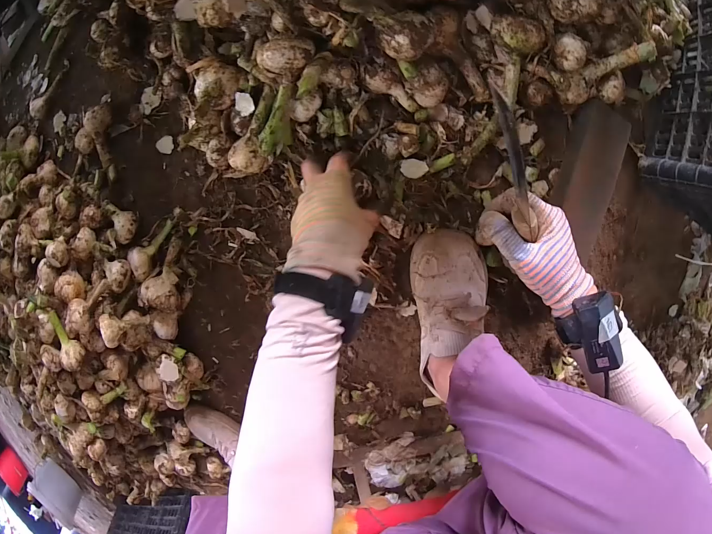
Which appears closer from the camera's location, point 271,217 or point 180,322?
point 271,217

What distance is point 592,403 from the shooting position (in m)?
0.168

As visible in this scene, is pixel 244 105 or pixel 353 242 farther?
pixel 244 105

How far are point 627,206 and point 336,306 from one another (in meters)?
0.434

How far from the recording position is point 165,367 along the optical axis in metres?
0.408

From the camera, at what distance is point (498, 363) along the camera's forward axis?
0.797ft

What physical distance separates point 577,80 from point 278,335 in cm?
40.8

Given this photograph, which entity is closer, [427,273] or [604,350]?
[604,350]

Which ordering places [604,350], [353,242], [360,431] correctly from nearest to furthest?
[604,350]
[353,242]
[360,431]

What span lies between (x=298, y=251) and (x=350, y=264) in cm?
4.9

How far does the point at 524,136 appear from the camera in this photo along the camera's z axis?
331mm

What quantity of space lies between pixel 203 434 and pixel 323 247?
1.380ft

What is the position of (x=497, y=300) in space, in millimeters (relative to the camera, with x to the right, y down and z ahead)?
(196, 47, 422)

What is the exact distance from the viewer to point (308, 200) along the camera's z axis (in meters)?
0.306

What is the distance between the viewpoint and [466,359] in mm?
274

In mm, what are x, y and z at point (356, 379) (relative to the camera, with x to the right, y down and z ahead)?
(-3, 172, 480)

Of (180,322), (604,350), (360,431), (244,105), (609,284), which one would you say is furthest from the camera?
(360,431)

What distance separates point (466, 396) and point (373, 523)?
0.854ft

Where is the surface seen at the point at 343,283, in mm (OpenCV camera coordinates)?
(-10, 14, 274)

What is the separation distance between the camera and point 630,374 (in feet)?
0.677

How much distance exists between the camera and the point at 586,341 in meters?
0.208

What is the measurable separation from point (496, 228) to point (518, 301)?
214 millimetres

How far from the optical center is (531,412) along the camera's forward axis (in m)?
0.196
